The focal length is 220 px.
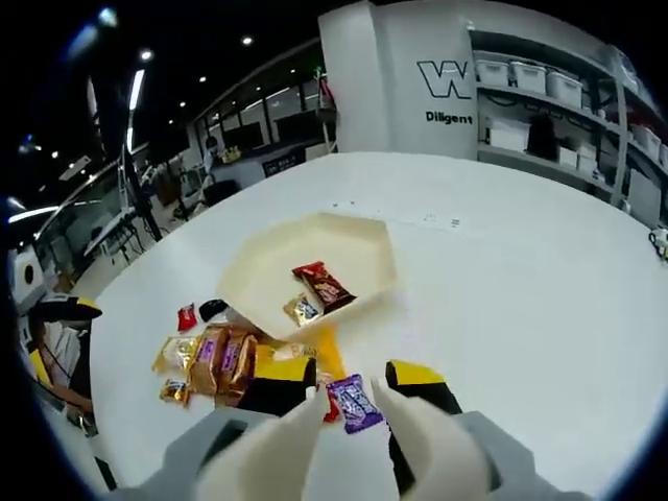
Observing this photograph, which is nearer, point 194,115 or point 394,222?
point 394,222

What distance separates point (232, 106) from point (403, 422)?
5420 millimetres

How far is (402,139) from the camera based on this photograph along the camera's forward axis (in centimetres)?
221.6

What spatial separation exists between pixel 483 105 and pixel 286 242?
2.438 m

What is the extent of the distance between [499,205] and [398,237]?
0.857 ft

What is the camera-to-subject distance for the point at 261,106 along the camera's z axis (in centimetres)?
323.7

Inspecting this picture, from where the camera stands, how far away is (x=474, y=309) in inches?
7.47

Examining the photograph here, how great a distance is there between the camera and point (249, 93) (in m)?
3.115

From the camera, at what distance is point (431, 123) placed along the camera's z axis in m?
1.948

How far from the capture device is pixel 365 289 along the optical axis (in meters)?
0.225

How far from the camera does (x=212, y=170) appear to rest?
2315 millimetres

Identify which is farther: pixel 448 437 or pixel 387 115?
pixel 387 115

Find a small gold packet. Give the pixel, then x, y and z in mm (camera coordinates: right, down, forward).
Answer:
(304, 308), at (-41, 47, 210)

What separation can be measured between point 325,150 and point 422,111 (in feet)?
4.073

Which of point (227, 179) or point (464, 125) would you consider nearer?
point (464, 125)

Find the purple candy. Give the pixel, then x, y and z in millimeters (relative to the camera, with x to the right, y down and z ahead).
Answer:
(355, 403), at (6, 101, 132)

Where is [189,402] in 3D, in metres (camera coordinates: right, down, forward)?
(-0.149, 0.134, 0.136)

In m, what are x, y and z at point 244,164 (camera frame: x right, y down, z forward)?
(-1.072, -1.015, 1.985)

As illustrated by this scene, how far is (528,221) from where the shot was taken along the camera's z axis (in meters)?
0.307
